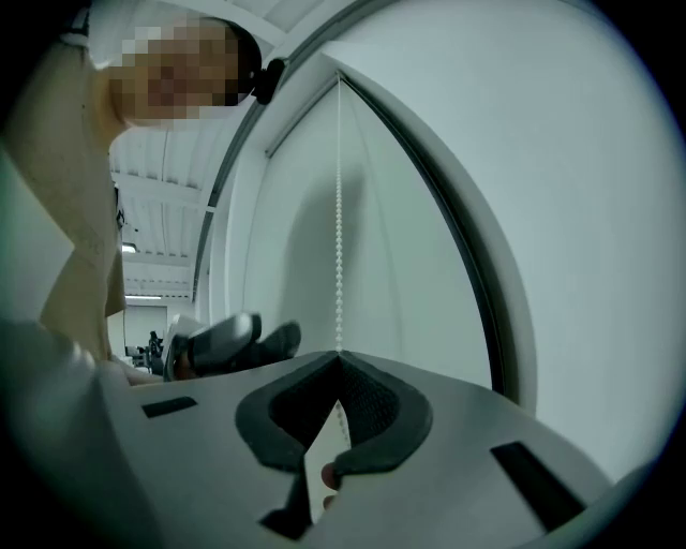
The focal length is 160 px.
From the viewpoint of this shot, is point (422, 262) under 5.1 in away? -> No.
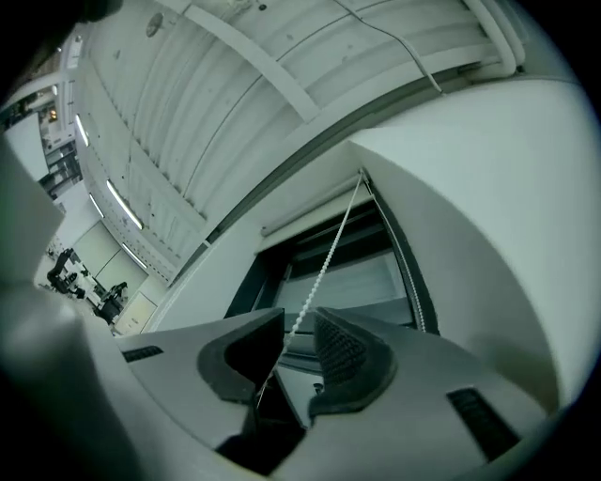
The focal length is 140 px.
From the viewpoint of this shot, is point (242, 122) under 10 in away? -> No.
